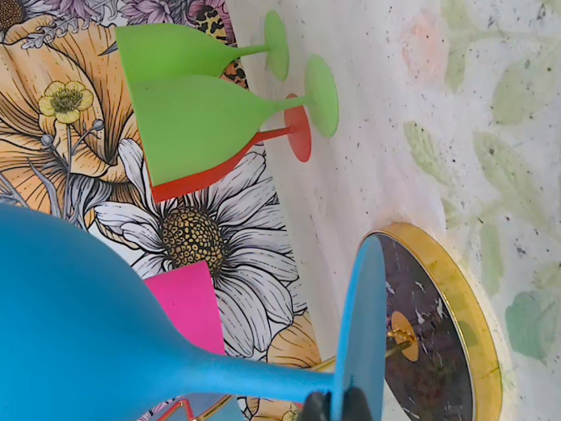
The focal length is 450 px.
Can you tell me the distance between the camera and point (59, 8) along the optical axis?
26.39 inches

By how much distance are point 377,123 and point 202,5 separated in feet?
1.612

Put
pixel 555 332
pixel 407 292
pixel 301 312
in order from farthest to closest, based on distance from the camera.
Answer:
pixel 301 312, pixel 407 292, pixel 555 332

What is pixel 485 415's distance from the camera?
283mm

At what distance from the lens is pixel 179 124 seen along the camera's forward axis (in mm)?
361

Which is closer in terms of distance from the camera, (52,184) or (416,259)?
(416,259)

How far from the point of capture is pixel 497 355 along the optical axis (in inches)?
10.84

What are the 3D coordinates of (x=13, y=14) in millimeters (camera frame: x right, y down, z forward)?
(-364, -258, 656)

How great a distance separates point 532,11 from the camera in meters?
0.184

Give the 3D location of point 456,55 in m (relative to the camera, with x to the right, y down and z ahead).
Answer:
(0.100, -0.083, 0.239)

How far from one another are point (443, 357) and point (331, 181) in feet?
0.686

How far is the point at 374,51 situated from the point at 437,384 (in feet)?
0.746

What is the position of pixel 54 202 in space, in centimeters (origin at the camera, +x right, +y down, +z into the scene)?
(-29.5, -1.5, 65.0)

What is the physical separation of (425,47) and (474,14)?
0.046 metres

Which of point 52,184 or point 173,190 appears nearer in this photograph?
point 173,190

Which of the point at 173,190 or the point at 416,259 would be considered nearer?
the point at 416,259

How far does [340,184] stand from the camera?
0.442 meters

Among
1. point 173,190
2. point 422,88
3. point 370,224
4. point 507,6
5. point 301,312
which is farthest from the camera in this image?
point 301,312

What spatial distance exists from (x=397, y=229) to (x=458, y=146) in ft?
0.297

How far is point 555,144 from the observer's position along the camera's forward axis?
0.632 ft

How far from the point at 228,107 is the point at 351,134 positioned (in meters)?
0.108

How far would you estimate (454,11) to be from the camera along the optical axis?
9.10 inches

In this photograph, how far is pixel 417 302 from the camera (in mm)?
314
